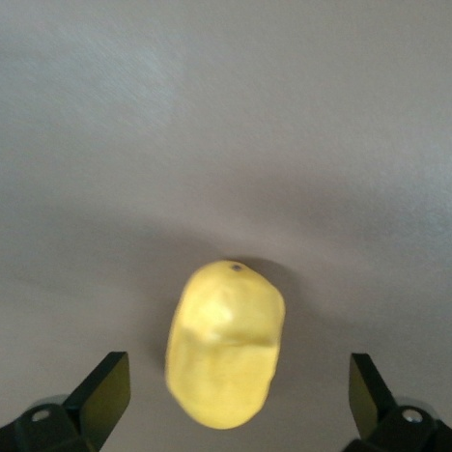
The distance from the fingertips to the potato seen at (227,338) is 22 mm.
